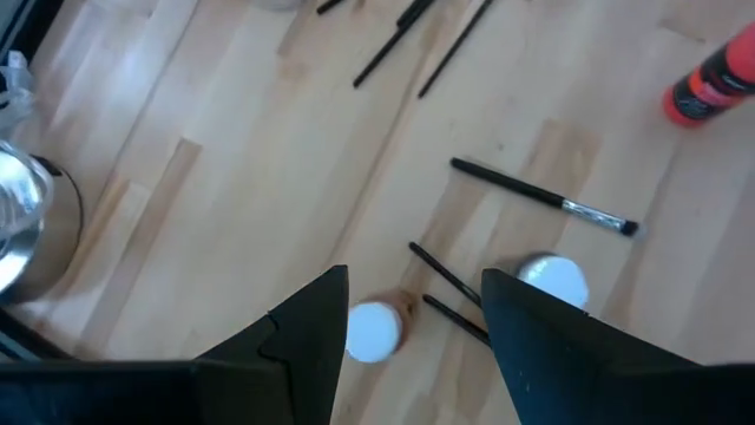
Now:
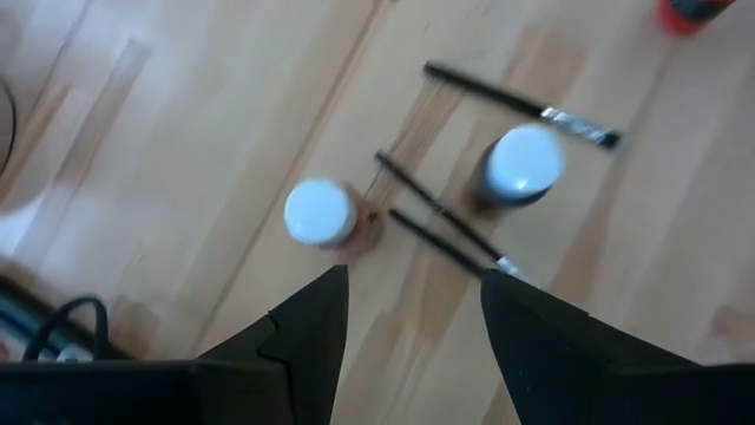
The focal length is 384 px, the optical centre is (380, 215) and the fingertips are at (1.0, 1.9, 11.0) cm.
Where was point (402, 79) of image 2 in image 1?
[430, 172]
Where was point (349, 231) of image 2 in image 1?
[397, 342]
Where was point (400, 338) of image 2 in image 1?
[438, 420]
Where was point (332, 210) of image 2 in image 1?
[384, 332]
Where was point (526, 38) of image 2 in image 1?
[546, 130]
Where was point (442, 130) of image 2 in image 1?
[470, 220]
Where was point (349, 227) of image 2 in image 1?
[397, 338]
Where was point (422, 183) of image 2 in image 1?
[453, 271]
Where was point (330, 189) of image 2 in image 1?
[382, 312]
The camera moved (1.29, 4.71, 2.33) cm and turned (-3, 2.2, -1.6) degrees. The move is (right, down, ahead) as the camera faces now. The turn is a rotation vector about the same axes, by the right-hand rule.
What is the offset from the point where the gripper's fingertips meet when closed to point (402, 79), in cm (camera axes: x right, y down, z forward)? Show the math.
Same point in image 1: (430, 172)
Lens distortion: small
With the camera's turn undone = (430, 172) rotated by (3, -2.2, 1.6) degrees = (417, 153)
Disparity in y = 153 - 79 = 74 px
Pixels from centre = 153 - 215 = -62 px
Depth = (focal length * move down - pixels from centre * move ahead) / disparity = (384 * 4.71 - (-62) * 2.33) / 74 = (1808.64 - (-144.46)) / 74 = 1953.1 / 74 = 26.4 cm
Right of the camera = (x - centre x) * depth / focal length = (402 - 380) * 26.4 / 384 = 1.5 cm
Down from the camera = (y - centre y) * depth / focal length = (79 - 215) * 26.4 / 384 = -9.3 cm
Offset = (right, down, depth) - fingertips = (1.5, -9.3, 26.4) - (1.0, 1.9, 11.0) = (0.5, -11.2, 15.4) cm
Is that point where the fingertips would close? no
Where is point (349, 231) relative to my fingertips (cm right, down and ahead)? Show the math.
Same point in image 1: (397, 342)
Lens distortion: small
With the camera's turn undone = (397, 342) rotated by (3, -2.2, 1.6) degrees = (379, 320)
Disparity in y = 320 - 231 = 89 px
Pixels from centre = 320 - 215 = 105 px
Depth = (focal length * move down - pixels from centre * move ahead) / disparity = (384 * 4.71 - 105 * 2.33) / 89 = (1808.64 - 244.65) / 89 = 1563.99 / 89 = 17.6 cm
Right of the camera = (x - centre x) * depth / focal length = (349 - 380) * 17.6 / 384 = -1.4 cm
Down from the camera = (y - centre y) * depth / focal length = (231 - 215) * 17.6 / 384 = 0.7 cm
Offset = (right, down, depth) - fingertips = (-1.4, 0.7, 17.6) - (1.0, 1.9, 11.0) = (-2.4, -1.2, 6.6) cm
Is that point where the fingertips would close? no
